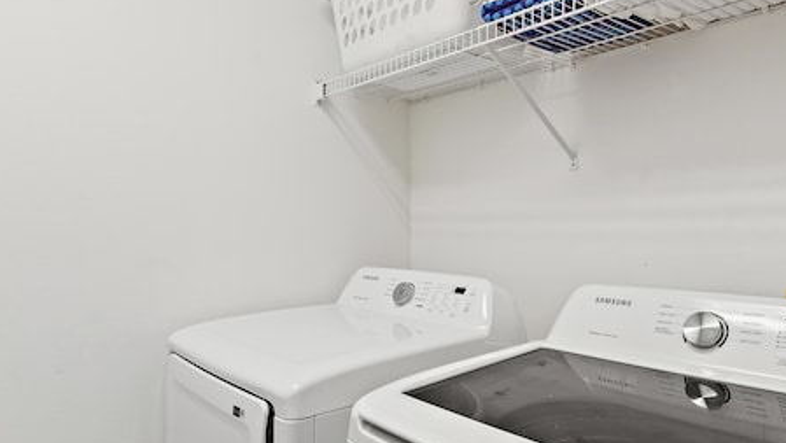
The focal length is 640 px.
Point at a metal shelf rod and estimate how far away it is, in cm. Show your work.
Position in the image: (534, 107)
Edge pixels: (487, 48), (576, 168)
Apparent size = sqrt((576 - 487)^2 + (168 - 48)^2) = 149 px
Real size ≈ 33.9 cm
Distance = focal length * real size / apparent size = 640 * 33.9 / 149 = 145.6 cm
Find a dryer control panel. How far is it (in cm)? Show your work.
Position in the image: (422, 296)
Edge pixels: (345, 286), (491, 303)
Apparent size = sqrt((491 - 345)^2 + (303 - 286)^2) = 147 px
Real size ≈ 34.6 cm
Distance = focal length * real size / apparent size = 640 * 34.6 / 147 = 150.6 cm
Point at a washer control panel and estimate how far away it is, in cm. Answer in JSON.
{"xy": [750, 335], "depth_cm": 104.9}
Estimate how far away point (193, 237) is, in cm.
149.4
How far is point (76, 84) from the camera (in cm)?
133.2
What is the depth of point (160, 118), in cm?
144.5
